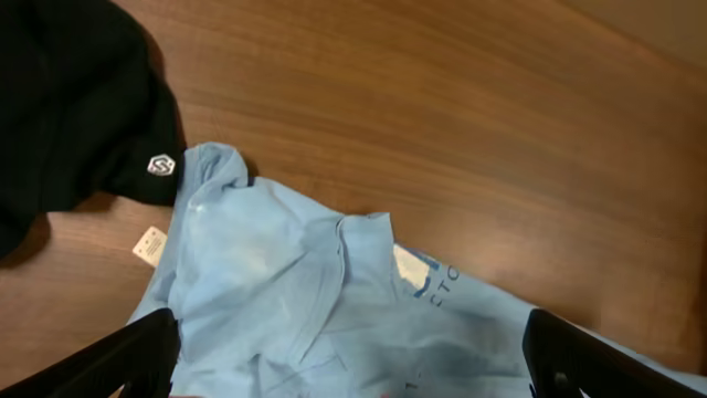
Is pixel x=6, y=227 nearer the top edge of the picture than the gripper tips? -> Yes
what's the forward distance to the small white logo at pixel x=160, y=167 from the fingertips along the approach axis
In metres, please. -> Around 0.193 m
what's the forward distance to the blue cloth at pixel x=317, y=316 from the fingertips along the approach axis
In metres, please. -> Around 0.174 m
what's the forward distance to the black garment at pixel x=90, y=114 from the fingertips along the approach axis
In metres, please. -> Around 0.186 m
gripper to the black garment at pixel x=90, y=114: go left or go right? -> Left
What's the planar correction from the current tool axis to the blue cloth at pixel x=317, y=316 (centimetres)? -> 3.3 cm to the left, then 16.5 cm down
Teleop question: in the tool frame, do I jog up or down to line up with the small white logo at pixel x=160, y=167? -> Down
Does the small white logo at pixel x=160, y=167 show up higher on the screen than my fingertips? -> Yes
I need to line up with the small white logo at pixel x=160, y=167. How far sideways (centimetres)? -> 15.3 cm to the left
